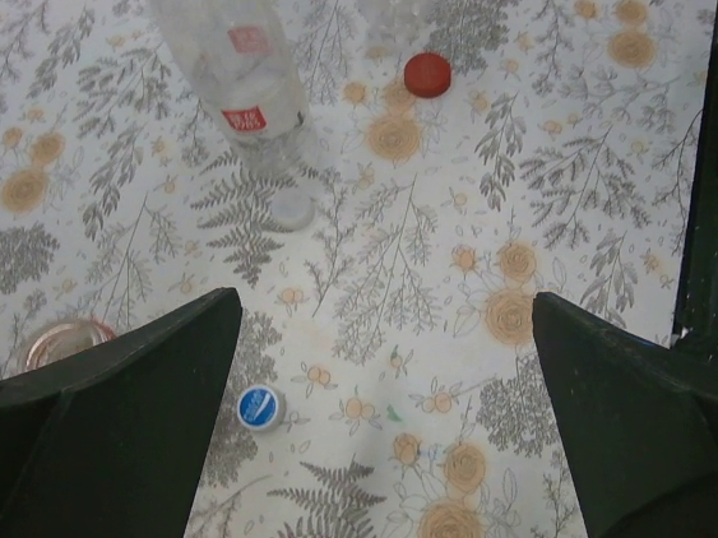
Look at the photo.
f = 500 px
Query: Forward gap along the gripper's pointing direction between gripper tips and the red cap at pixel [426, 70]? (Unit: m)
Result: ~0.296 metres.
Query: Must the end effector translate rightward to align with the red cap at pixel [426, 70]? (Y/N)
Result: Y.
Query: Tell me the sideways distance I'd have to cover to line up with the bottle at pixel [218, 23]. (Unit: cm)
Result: Left 9.0 centimetres.
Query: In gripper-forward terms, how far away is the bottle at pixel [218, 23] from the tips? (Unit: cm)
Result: ~17.5 centimetres.
